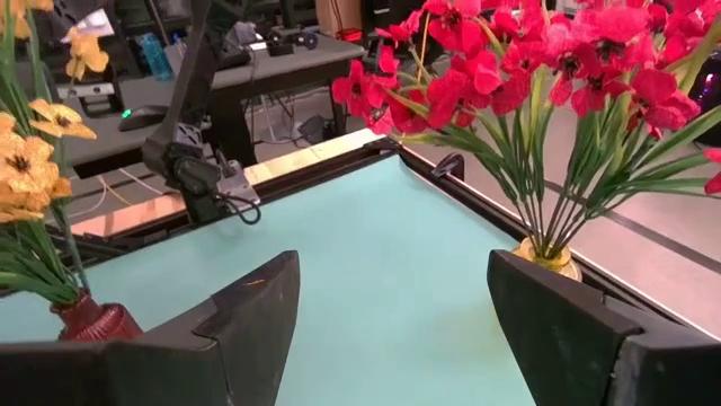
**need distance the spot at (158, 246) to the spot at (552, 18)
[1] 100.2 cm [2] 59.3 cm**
[2] 59.3 cm

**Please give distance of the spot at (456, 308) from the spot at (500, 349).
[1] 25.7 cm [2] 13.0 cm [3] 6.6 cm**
[3] 6.6 cm

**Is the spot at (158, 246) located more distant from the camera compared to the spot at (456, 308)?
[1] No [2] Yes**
[2] Yes

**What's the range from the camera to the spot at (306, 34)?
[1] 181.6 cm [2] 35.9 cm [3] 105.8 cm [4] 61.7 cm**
[3] 105.8 cm

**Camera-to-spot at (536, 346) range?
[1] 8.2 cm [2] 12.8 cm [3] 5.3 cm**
[1] 8.2 cm

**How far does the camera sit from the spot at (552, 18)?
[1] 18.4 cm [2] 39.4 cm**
[1] 18.4 cm

